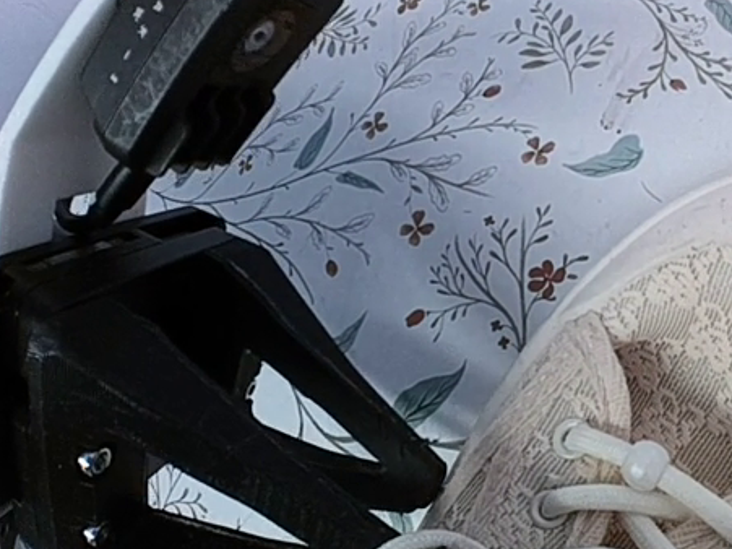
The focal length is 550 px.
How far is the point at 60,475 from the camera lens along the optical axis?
0.09 m

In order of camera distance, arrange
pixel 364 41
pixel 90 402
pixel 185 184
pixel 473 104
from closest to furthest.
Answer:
pixel 90 402
pixel 473 104
pixel 364 41
pixel 185 184

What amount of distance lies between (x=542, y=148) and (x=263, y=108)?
115mm

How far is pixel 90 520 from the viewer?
0.10m

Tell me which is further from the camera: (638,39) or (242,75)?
(638,39)

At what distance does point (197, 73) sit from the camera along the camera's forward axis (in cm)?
9.0

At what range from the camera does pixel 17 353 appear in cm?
9.2

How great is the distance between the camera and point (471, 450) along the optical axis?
122mm

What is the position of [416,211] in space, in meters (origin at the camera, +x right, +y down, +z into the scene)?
(0.020, -0.024, 0.215)

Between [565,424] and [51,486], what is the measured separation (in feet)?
0.35

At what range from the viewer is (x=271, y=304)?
13.1 cm

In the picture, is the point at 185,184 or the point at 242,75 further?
the point at 185,184

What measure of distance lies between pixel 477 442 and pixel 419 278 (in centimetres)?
9.1

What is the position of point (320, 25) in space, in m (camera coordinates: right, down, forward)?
(-0.010, -0.052, 0.109)

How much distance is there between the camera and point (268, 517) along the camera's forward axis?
0.09m

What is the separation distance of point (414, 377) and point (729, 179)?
12.3 cm

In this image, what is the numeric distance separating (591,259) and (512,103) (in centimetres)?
7.5

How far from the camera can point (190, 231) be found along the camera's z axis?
0.496 feet

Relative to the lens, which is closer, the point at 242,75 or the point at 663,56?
the point at 242,75

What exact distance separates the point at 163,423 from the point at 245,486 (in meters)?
0.02

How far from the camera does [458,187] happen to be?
0.21m

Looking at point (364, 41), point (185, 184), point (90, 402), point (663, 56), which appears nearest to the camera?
point (90, 402)

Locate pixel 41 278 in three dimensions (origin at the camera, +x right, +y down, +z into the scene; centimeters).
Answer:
(-6.4, 0.0, 9.6)
